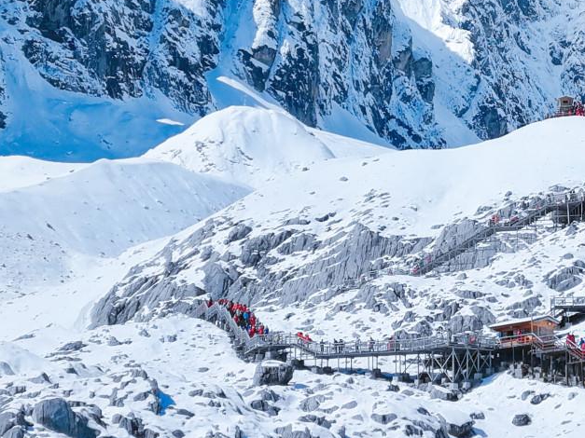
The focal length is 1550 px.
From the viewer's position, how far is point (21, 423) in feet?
197

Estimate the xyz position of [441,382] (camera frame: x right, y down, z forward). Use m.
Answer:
(7.31, 8.04, 75.90)

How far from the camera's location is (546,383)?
7233 cm

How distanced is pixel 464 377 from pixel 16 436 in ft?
82.3

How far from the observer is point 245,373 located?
75.0m

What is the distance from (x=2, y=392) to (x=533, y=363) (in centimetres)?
2544

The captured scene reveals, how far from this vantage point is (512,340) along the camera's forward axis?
250ft

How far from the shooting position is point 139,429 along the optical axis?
2392 inches

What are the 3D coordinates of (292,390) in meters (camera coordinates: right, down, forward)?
(0.06, 7.69, 70.49)

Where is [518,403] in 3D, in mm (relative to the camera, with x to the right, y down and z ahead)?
(10275, 8437, 70245)

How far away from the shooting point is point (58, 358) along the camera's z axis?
74.6 meters

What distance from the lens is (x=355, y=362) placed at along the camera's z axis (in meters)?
79.9

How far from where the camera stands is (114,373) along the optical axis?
230 ft

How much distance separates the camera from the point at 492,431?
66.6 metres
